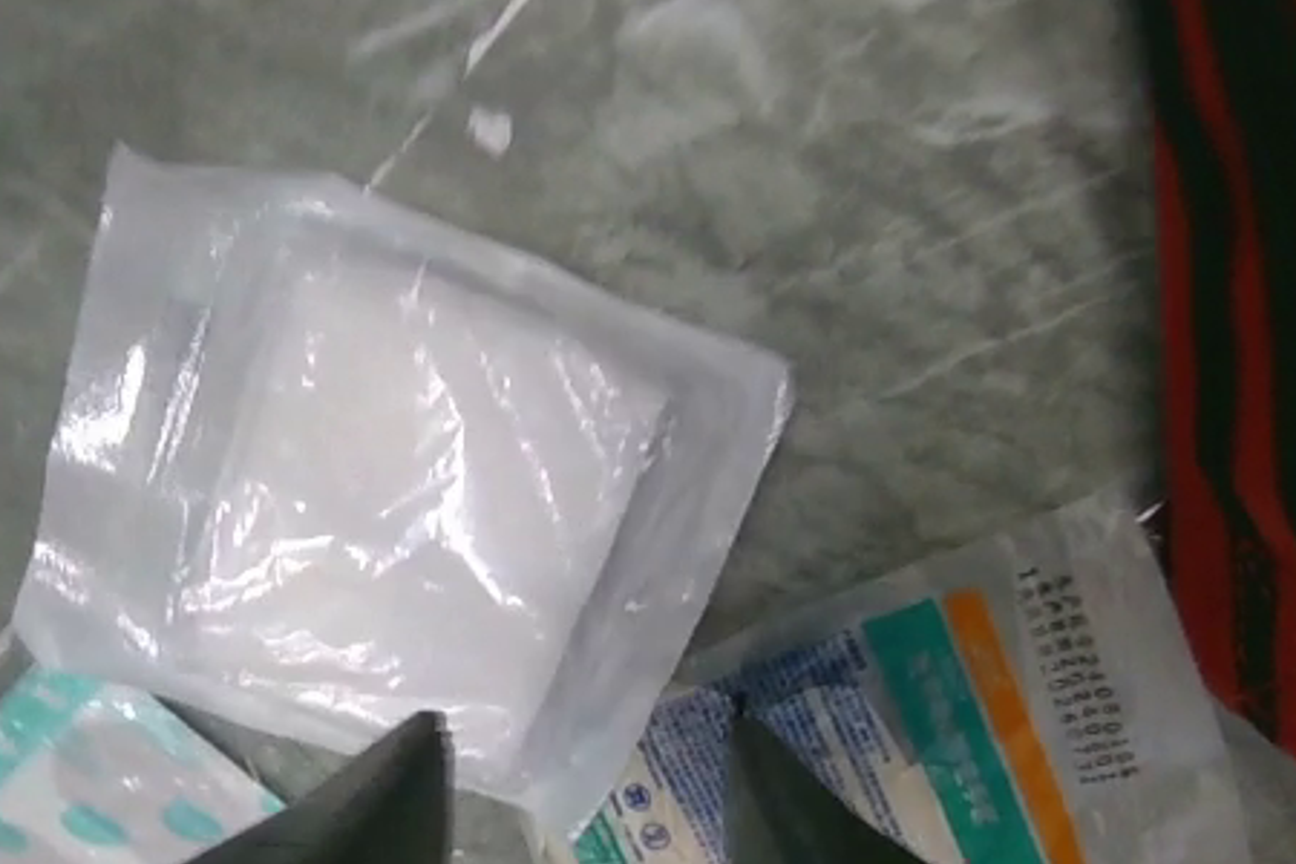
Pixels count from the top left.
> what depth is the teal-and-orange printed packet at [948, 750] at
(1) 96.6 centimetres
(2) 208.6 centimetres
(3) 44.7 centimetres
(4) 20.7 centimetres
4
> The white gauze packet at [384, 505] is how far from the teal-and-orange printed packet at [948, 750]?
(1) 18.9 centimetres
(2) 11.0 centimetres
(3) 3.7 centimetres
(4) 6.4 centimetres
2
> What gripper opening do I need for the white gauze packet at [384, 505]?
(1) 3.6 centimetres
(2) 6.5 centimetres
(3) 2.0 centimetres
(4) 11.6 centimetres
4
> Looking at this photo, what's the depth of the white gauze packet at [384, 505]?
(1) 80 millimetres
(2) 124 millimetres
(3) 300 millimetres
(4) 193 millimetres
4
